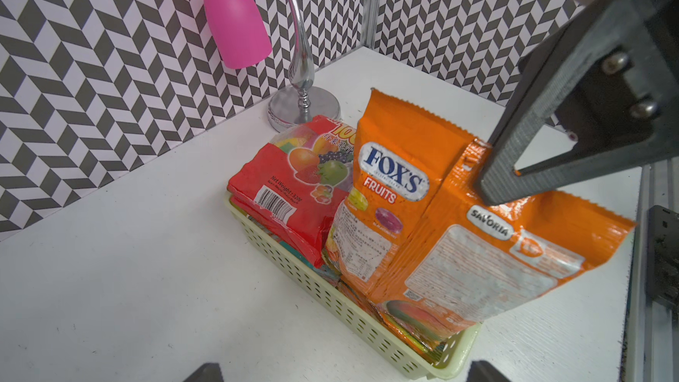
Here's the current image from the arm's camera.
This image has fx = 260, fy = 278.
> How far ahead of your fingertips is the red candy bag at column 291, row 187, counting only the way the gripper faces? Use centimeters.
20.6cm.
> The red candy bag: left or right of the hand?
Left.
